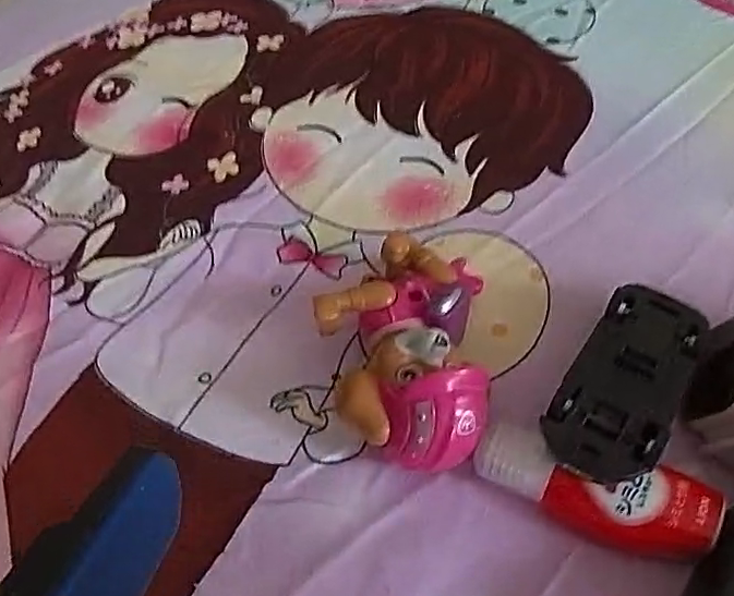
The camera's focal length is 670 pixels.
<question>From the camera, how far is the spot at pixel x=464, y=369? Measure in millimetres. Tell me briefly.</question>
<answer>Roughly 180 mm from the viewpoint.</answer>
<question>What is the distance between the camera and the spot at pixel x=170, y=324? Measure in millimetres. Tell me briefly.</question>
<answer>Depth: 236 mm.</answer>
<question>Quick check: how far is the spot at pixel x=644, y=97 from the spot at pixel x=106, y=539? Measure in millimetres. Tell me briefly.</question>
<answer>It's about 279 mm.</answer>
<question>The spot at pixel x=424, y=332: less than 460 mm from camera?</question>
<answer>yep</answer>
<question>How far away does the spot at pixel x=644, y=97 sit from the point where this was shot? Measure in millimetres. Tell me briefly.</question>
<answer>Close to 276 mm.</answer>
